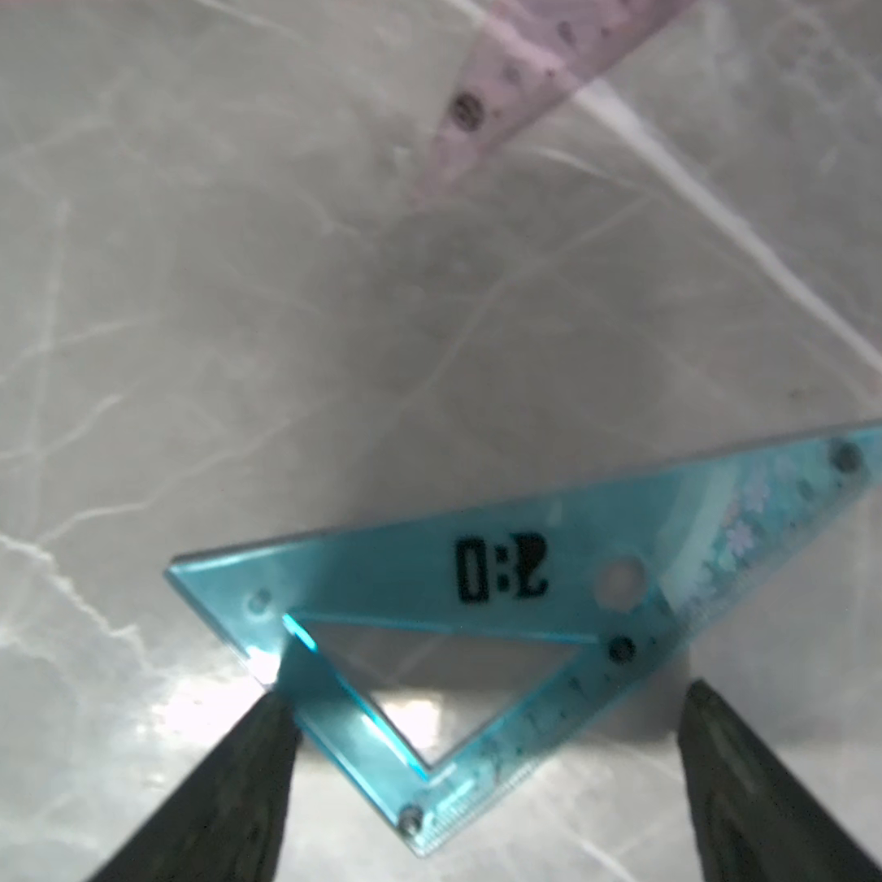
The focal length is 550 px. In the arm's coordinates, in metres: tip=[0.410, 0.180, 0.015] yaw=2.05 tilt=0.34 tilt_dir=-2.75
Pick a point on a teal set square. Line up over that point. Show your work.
Teal set square: pixel (516, 586)
Going straight down, the gripper lands at: (478, 714)
Gap right in the image ~ 0.006 m
Gap up in the image ~ 0.023 m
Image right, in the arm's axes = (cos(yaw), sin(yaw)) = (cos(2.05), sin(2.05)) = (-0.461, 0.887)
Image up, in the arm's axes = (-sin(yaw), cos(yaw)) = (-0.887, -0.461)
Move = gap right * image right + gap up * image up = 0.006 * (-0.461, 0.887) + 0.023 * (-0.887, -0.461) = (-0.023, -0.005) m
New position = tip + move = (0.410, 0.180) + (-0.023, -0.005) = (0.387, 0.175) m
Length of the move = sqrt((-0.023)**2 + (-0.005)**2) = 0.024 m
Lined up before the move (within 0.02 m)? 0.024 >= 0.02, so no
